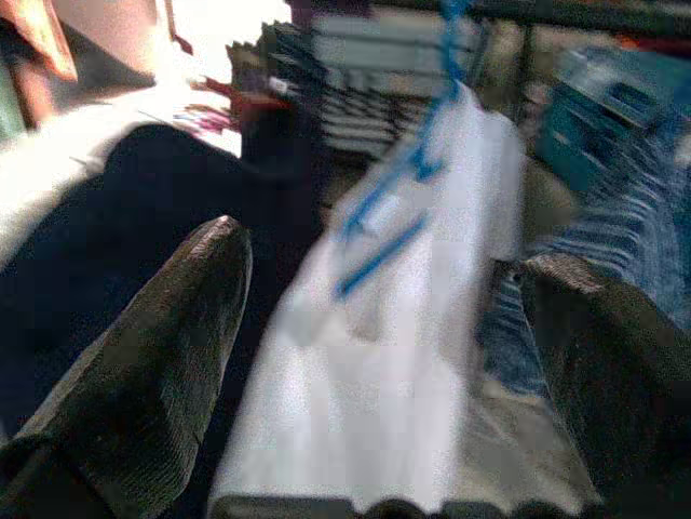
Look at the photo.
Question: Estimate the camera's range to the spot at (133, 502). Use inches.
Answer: 2.6 inches

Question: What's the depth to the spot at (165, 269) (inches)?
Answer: 3.1 inches

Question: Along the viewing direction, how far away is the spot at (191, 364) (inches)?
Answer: 2.8 inches

